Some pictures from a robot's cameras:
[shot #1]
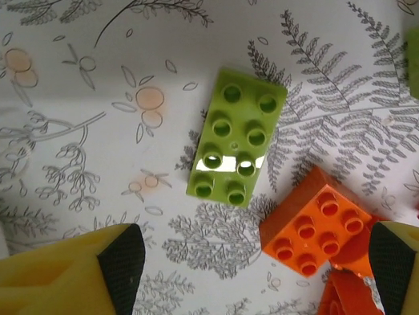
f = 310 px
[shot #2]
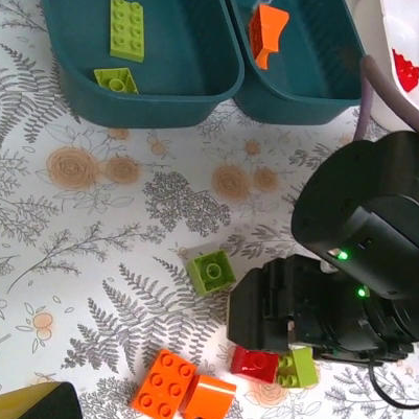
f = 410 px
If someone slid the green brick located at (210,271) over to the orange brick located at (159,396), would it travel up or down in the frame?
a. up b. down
b
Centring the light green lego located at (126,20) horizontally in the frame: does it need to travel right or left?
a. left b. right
b
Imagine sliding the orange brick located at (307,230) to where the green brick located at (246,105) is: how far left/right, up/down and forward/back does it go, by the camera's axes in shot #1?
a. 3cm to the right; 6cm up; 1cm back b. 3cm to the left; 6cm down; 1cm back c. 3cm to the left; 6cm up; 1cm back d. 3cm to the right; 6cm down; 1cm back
c
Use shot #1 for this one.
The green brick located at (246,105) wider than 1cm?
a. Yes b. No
a
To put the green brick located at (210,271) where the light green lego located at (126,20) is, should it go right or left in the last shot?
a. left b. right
a
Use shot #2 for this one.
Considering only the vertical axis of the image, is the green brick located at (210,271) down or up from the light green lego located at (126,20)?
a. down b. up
a
